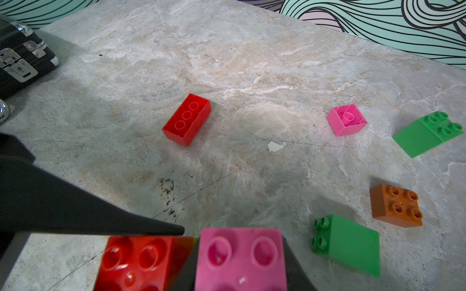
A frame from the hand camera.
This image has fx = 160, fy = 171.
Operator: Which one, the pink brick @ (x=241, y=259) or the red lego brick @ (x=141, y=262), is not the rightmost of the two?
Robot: the red lego brick
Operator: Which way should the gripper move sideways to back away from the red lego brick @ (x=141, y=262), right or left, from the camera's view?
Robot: right
